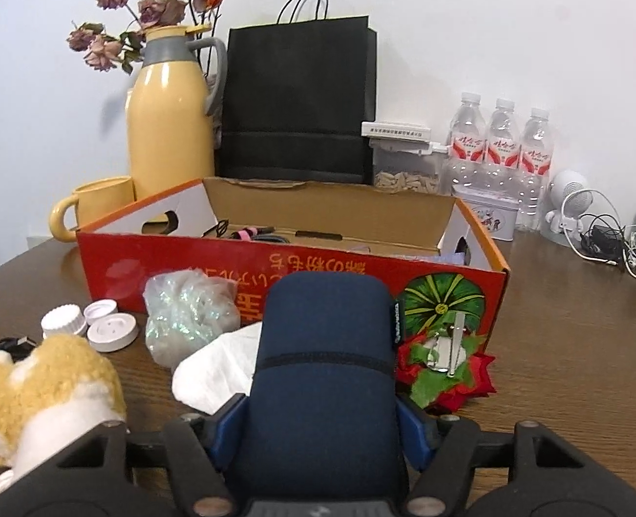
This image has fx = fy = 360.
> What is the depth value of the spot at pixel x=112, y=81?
0.743 m
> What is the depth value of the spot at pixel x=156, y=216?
0.363 m
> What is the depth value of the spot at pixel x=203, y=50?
0.542 m
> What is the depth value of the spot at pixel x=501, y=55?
0.516 m
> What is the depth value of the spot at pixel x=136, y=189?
0.500 m
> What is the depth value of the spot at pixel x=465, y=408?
0.188 m
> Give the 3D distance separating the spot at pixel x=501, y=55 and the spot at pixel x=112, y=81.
0.871 m
